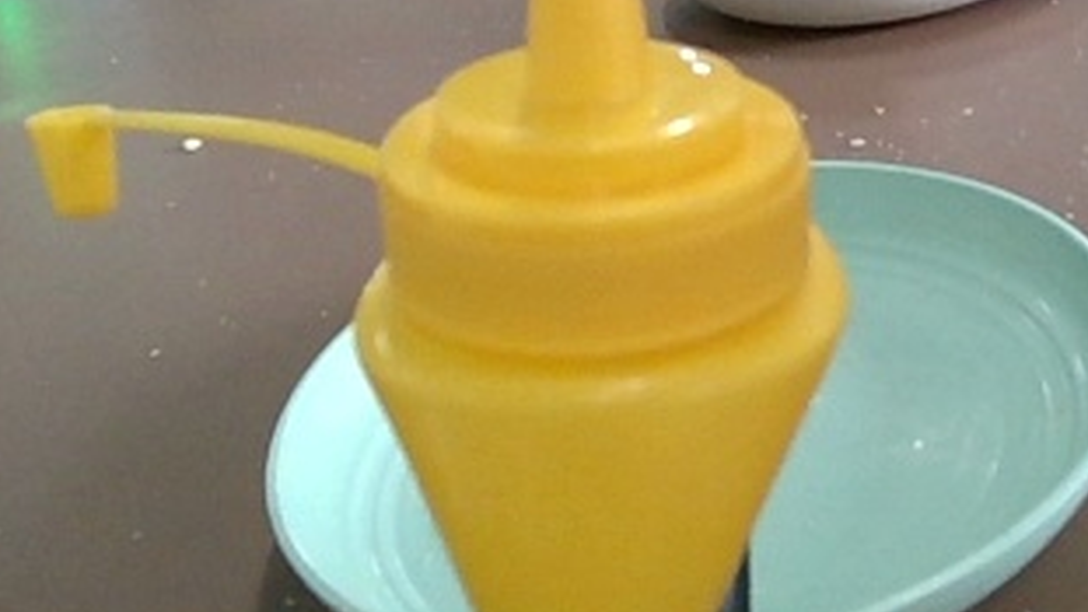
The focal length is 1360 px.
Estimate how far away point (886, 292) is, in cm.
36.1
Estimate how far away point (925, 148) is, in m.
0.462
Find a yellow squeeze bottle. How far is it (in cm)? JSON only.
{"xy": [603, 309], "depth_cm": 10.0}
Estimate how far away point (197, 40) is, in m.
0.743
